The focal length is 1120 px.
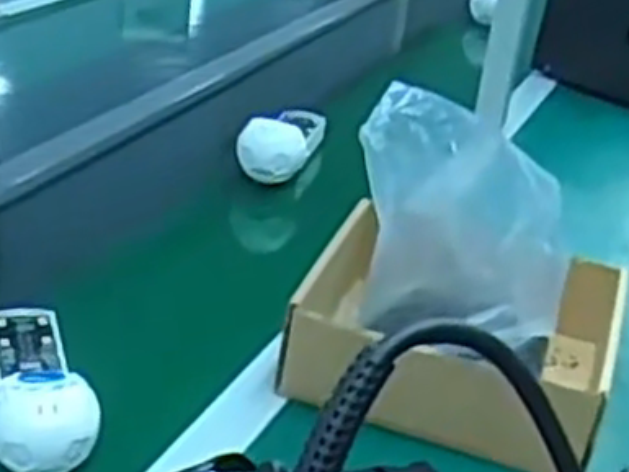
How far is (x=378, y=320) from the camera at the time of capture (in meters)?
0.784

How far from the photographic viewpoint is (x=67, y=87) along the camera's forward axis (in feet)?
6.657

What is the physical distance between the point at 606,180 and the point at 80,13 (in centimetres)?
112.7

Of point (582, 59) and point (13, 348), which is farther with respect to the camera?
point (582, 59)

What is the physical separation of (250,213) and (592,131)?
0.485m

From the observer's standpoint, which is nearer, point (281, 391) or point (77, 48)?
point (281, 391)

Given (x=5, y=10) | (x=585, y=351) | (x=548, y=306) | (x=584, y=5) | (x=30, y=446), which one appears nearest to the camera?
(x=30, y=446)

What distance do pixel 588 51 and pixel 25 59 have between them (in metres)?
1.013

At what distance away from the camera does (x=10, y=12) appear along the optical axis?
195.6 cm

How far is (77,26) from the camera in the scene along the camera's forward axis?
2.016 m

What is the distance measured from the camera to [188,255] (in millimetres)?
1666

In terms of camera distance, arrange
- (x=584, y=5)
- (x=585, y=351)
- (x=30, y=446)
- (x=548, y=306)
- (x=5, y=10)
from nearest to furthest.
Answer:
1. (x=30, y=446)
2. (x=548, y=306)
3. (x=585, y=351)
4. (x=584, y=5)
5. (x=5, y=10)

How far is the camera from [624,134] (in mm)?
1375

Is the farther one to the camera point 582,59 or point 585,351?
point 582,59

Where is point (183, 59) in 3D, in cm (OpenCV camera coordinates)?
(-24.0, -32.2, 205.8)

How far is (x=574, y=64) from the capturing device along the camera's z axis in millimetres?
1480

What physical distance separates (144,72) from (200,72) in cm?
12.2

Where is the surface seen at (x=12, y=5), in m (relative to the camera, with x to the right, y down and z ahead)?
(-0.529, -0.403, 1.953)

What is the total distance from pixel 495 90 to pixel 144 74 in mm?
975

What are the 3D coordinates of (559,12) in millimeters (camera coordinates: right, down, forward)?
(315, -288, 1484)

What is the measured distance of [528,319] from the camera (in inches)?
27.70

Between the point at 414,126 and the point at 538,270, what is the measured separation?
132mm

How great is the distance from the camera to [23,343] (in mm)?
725
